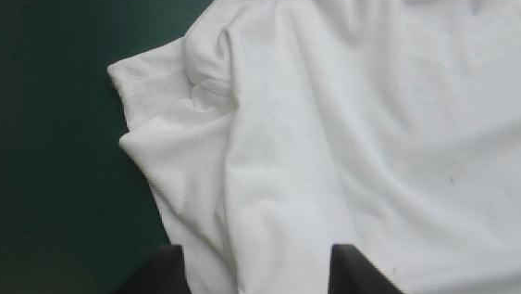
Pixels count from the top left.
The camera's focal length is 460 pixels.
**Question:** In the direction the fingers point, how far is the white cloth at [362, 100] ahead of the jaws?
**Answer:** Roughly 21.2 centimeters.

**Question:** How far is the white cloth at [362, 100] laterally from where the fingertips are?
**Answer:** Right: 7.4 centimeters.

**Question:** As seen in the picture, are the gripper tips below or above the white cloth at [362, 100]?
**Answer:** Below.

